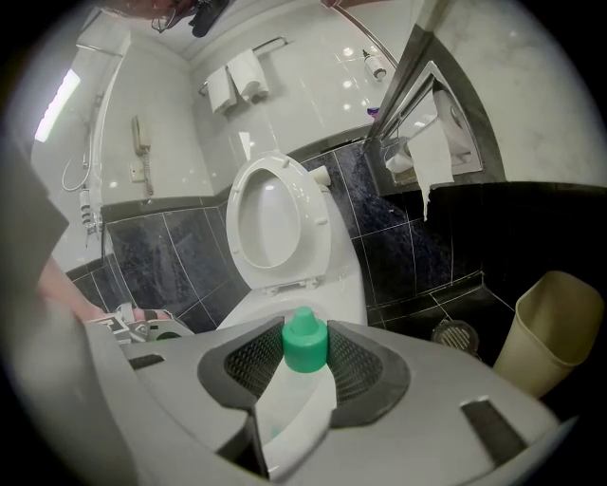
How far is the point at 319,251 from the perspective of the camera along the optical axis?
1.213 ft

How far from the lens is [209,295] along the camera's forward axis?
55.9 centimetres

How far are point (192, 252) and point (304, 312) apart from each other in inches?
26.39

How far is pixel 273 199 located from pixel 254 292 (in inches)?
13.65

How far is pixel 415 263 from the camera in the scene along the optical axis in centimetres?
59.5

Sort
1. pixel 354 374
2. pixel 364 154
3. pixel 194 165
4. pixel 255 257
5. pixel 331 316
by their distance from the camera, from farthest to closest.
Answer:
pixel 194 165
pixel 364 154
pixel 255 257
pixel 331 316
pixel 354 374

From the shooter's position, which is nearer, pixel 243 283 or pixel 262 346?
pixel 262 346

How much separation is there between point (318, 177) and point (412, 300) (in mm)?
776

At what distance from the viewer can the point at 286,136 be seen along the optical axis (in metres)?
0.57

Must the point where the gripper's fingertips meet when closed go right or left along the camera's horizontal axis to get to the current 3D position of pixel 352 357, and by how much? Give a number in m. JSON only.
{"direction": "right", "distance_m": 0.034}

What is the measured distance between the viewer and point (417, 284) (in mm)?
618

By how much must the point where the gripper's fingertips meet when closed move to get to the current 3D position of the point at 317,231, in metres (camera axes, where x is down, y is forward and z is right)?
(-0.087, 0.262, 0.037)

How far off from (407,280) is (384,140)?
0.64 m

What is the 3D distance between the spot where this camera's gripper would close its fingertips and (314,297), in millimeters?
275

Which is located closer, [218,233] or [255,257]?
[255,257]

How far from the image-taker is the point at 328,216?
36.3cm

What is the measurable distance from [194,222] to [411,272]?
3.555 ft

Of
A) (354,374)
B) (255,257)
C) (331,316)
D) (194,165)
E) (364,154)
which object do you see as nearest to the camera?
(354,374)

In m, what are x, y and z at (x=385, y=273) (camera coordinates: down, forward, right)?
(0.145, 0.644, 0.391)

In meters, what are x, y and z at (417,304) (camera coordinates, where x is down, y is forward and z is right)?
(0.311, 0.601, 0.582)

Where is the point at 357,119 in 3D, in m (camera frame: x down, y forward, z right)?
(-0.548, 0.489, 0.225)

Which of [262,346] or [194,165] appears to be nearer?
[262,346]

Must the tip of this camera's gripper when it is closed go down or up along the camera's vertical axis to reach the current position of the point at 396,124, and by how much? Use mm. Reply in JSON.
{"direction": "up", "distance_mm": 316}

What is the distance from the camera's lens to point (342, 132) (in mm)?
519

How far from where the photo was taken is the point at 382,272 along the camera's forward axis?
0.65m

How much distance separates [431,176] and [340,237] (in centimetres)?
30.8

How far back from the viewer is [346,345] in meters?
0.07
